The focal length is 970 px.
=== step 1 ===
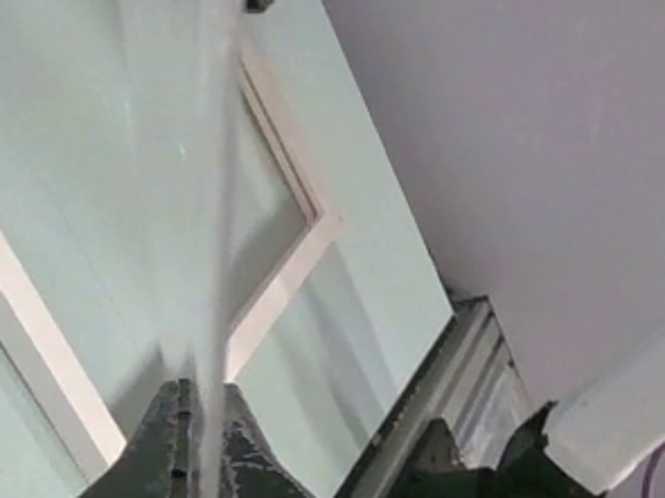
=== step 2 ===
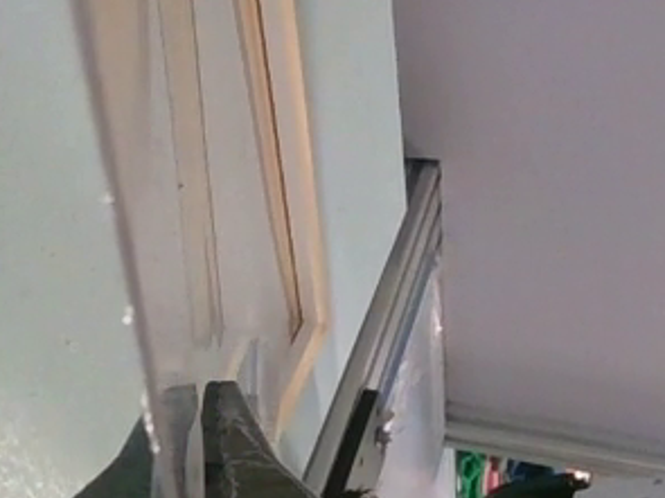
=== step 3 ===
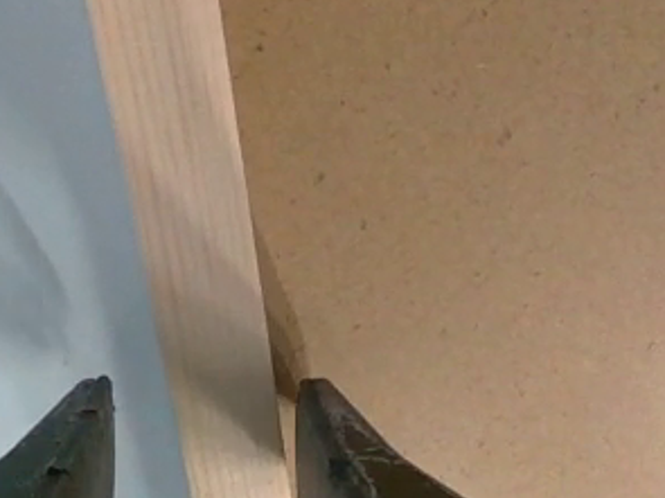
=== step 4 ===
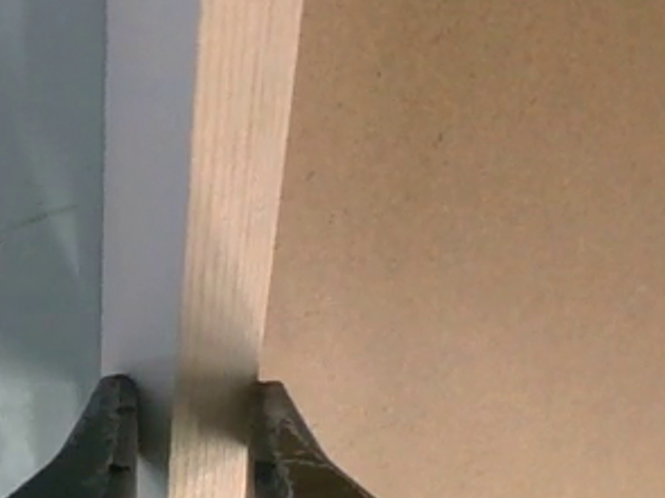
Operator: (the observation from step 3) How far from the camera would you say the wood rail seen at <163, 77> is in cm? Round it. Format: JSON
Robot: {"estimate_cm": 13}
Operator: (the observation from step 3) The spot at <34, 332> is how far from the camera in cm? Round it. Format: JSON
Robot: {"estimate_cm": 15}
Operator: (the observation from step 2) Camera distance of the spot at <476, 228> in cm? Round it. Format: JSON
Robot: {"estimate_cm": 79}
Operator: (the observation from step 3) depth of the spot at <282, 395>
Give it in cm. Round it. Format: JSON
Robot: {"estimate_cm": 16}
